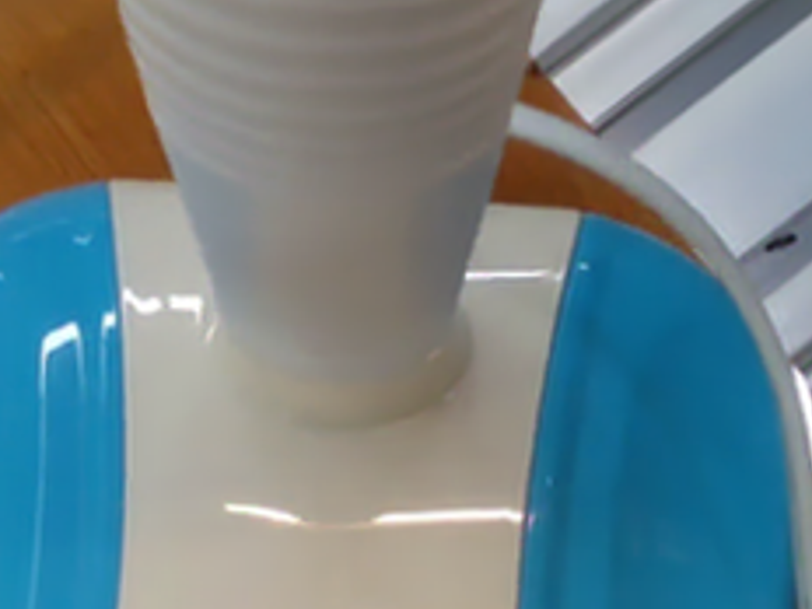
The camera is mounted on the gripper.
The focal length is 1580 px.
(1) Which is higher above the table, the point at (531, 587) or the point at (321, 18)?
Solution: the point at (321, 18)
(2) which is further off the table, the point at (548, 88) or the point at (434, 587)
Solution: the point at (434, 587)
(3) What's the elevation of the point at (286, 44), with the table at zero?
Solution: 18.3 cm
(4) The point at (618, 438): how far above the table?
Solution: 2.9 cm
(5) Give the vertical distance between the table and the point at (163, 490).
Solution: 3.4 cm
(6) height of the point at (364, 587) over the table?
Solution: 3.4 cm
